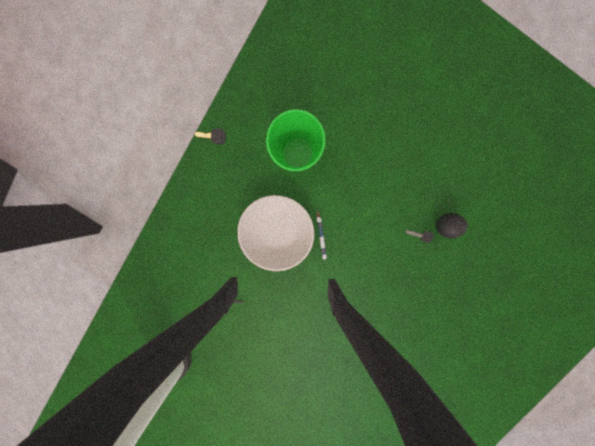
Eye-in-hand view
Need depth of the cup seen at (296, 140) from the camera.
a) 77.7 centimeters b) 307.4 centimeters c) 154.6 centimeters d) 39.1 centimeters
d)
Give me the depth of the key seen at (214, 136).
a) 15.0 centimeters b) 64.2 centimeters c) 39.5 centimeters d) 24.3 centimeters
c)
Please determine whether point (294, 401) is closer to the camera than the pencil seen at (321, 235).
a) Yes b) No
b)
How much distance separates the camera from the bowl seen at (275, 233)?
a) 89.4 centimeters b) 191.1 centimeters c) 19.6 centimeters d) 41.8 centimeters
d)
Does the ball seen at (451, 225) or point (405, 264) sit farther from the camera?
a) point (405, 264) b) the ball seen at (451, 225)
a)
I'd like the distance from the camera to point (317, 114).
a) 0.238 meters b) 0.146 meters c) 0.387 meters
c)
